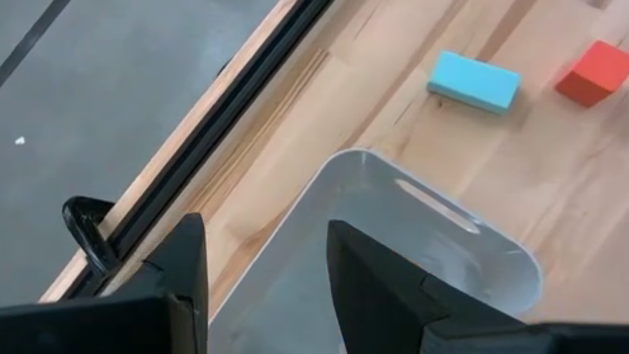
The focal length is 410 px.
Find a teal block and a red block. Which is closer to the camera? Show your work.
Teal block: at (467, 79), depth: about 31.5 cm
Red block: at (597, 76), depth: about 27.9 cm
Depths: 27.9 < 31.5
Answer: red block
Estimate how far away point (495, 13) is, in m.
0.334
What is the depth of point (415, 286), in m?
0.071
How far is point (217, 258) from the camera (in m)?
0.349
